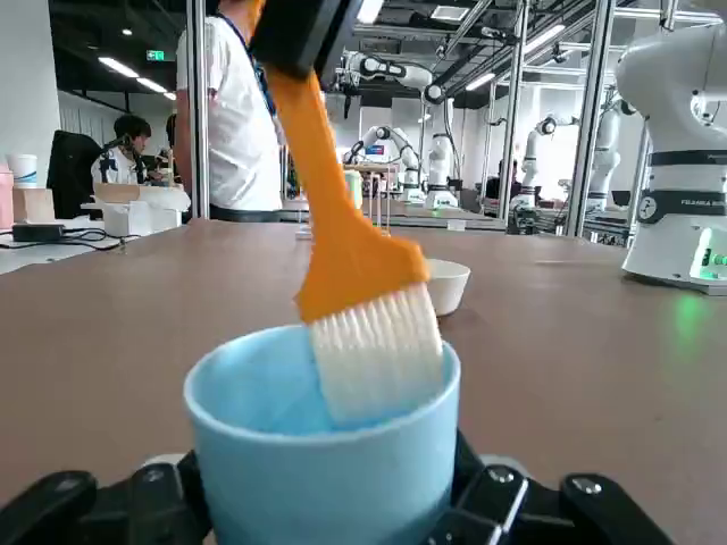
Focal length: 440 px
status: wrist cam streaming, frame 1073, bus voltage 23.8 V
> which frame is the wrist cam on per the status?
frame 1073
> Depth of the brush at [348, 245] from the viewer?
Roughly 116 millimetres.
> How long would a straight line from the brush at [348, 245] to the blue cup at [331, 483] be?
Roughly 57 millimetres.
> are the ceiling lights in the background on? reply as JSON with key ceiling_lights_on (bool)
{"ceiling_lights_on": true}
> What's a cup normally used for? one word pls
Drinking
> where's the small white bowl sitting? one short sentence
The white bowl is on the brown tabletop.
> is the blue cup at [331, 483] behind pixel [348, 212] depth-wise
No.
